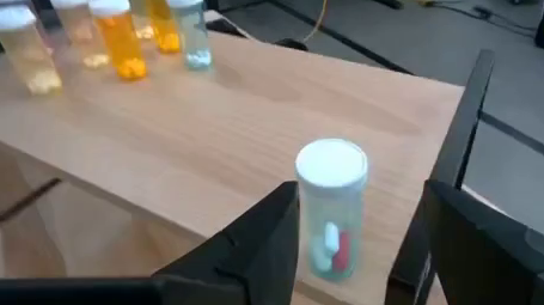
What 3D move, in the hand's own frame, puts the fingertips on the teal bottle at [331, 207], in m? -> 0.010 m left; 0.021 m down; 0.026 m forward.
